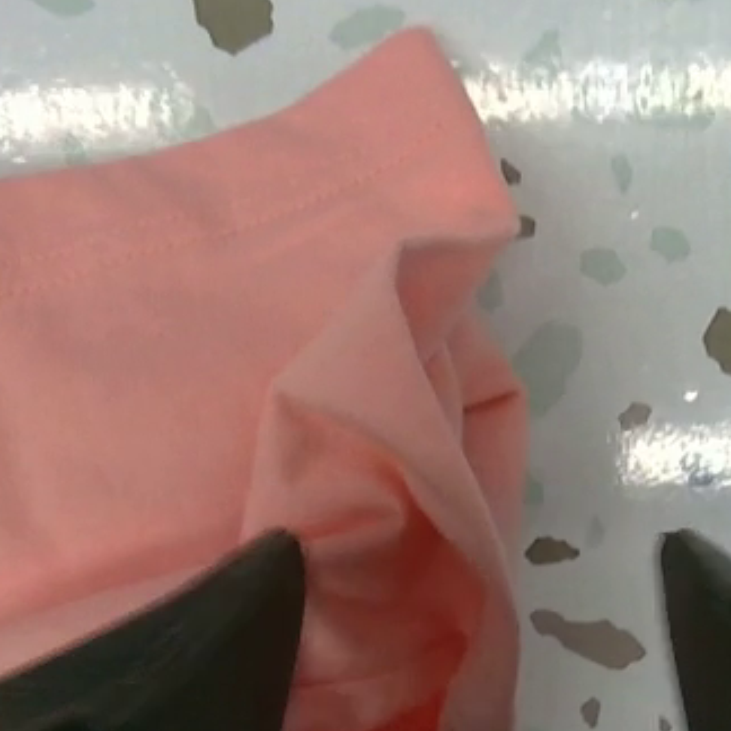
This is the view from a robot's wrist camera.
1. What distance is the t-shirt seen at [156, 341] from the camera at?
18.1 cm
2. Which direction and how far sideways to align the fingertips with the t-shirt seen at [156, 341]?
6.7 cm left
